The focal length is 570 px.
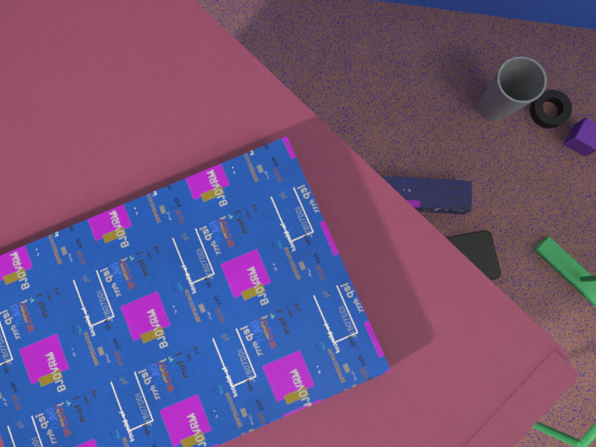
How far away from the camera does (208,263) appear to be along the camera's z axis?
0.266m

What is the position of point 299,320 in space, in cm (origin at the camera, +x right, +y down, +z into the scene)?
(0.1, 4.5, 26.4)

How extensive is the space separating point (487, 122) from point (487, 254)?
0.704 feet

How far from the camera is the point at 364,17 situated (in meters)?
0.960

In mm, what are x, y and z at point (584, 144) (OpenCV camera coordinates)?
(436, -121, 902)

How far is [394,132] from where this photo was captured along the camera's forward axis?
0.932 meters

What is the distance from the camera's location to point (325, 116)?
0.933m

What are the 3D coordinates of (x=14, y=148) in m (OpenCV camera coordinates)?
(-0.144, -0.038, 0.281)

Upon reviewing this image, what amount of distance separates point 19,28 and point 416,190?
2.219 ft

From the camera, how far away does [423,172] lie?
92.4 cm

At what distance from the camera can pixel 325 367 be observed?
0.261 m

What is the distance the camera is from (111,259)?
10.44 inches

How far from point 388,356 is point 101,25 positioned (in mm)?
222

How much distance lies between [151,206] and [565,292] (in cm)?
80.2

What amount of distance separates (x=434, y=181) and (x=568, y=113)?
24.7 centimetres

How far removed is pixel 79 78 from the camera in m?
0.288

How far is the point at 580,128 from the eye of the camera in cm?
90.3

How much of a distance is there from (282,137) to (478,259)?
0.682 metres
